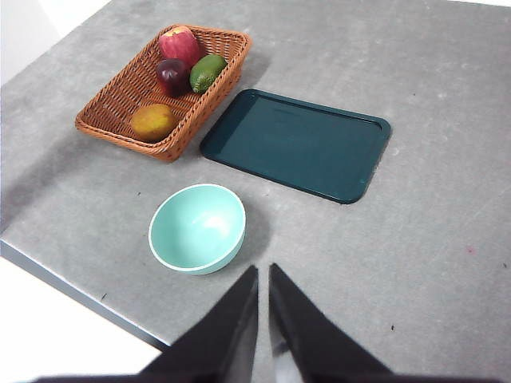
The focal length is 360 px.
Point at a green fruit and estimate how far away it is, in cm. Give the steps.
Pixel: (208, 72)
Opposite edges: (191, 89), (218, 55)
Size in the image = sqrt((218 - 191)^2 + (89 - 55)^2) = 43 px
True size ≈ 7.5 cm
Distance from the camera = focal length * true size / size in the image = 360 * 7.5 / 43 = 62.8 cm
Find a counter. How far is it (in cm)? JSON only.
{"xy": [447, 240], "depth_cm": 43.5}
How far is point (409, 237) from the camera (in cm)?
44.4
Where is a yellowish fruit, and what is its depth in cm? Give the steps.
Pixel: (152, 121)
Opposite edges: (131, 129), (176, 117)
Size in the image = sqrt((176 - 131)^2 + (129 - 117)^2) = 47 px
True size ≈ 7.2 cm
Distance from the camera = focal length * true size / size in the image = 360 * 7.2 / 47 = 55.1 cm
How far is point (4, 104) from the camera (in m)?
0.736
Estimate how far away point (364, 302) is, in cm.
40.8
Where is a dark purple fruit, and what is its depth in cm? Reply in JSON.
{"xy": [173, 76], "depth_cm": 60.7}
